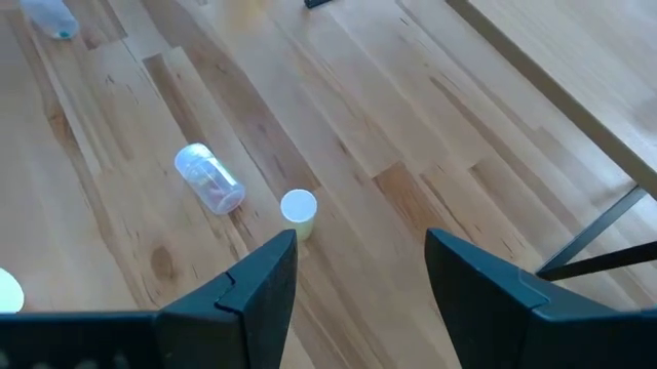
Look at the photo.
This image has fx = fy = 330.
Looking at the image, the white cap at <12, 297> is positioned relative to the small white-capped pink medicine bottle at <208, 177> in this vertical direction: down.
In this photo, the way the white cap at <12, 297> must go, left or right, to reach the small white-capped pink medicine bottle is right.
